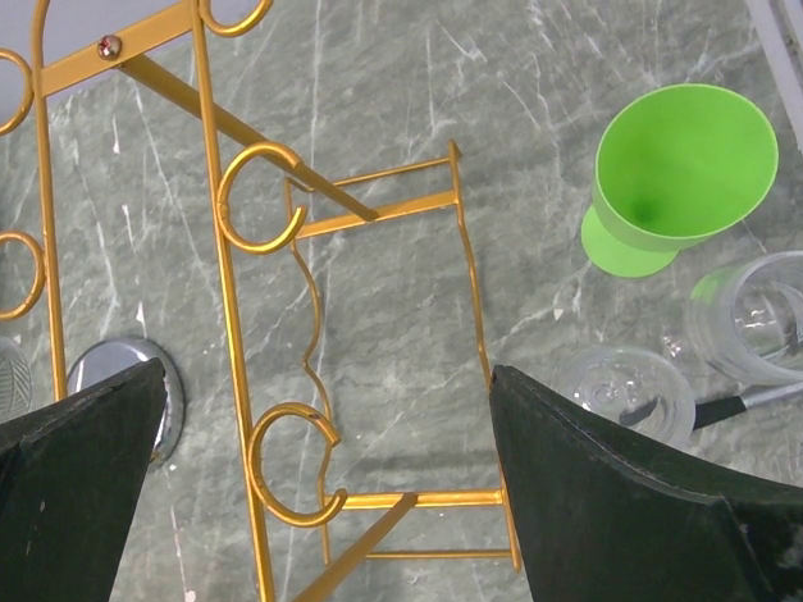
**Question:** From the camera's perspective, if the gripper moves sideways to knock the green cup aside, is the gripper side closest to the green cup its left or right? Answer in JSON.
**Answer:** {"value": "right"}

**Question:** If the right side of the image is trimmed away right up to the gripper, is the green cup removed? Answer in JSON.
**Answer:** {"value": "yes"}

